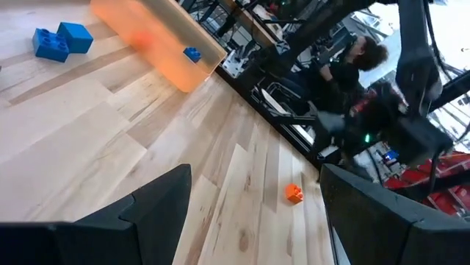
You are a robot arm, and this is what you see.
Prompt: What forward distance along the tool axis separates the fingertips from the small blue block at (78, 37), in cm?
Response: 25cm.

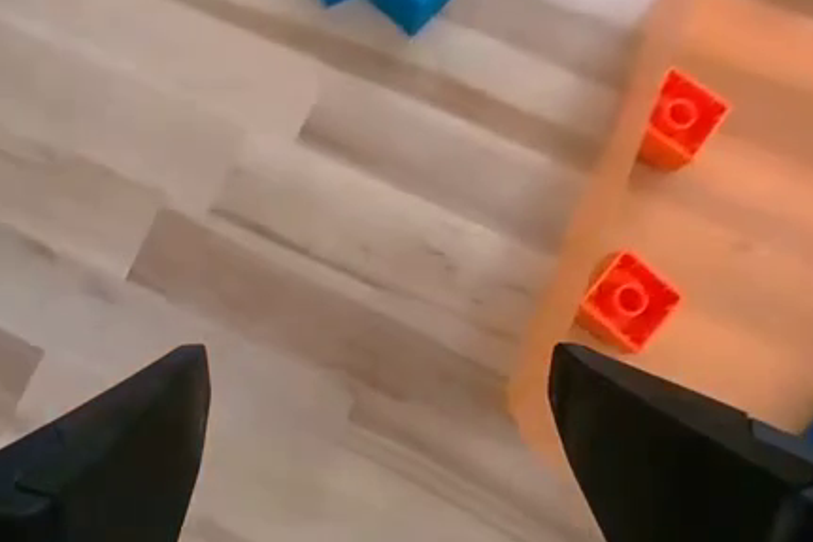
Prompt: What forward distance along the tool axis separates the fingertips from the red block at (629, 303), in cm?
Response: 14cm.

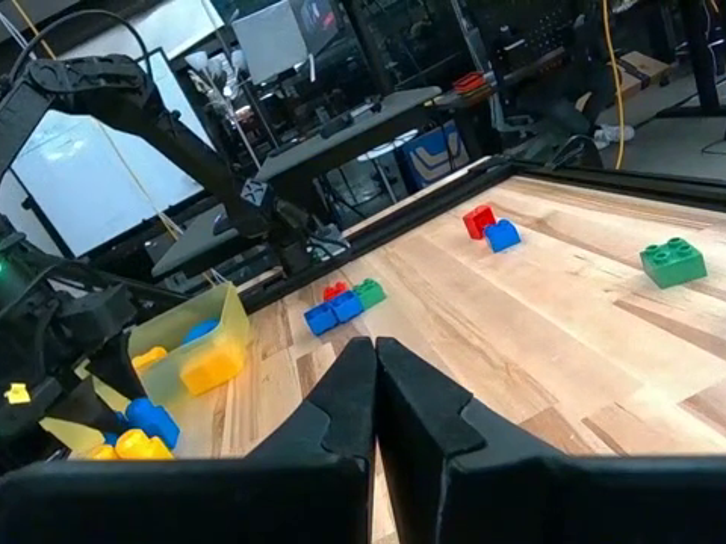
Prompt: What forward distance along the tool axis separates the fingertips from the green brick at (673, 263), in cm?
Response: 25cm.

